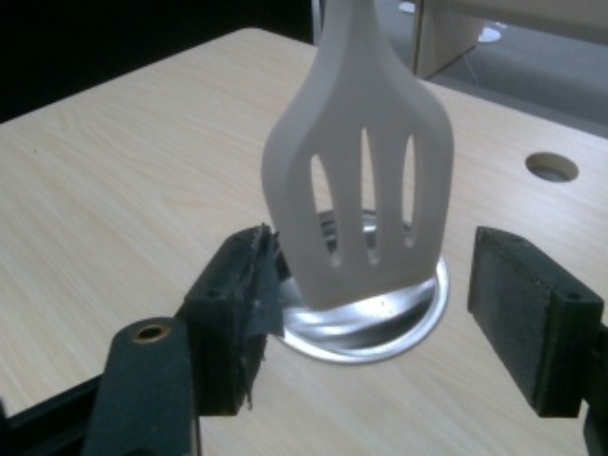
Input: What depth would a depth sensor at the camera report for point (120,208)?
1: 4 centimetres
2: 18 centimetres
3: 9 centimetres
4: 40 centimetres
Output: 4
Input: Estimate, in the real 3D scene, the distance from point (350,399) to point (360,259).
1: 12 centimetres
2: 20 centimetres
Output: 1
Input: Can you tell me which is farther away, point (166,299) or point (485,285)?
1: point (485,285)
2: point (166,299)
Output: 2
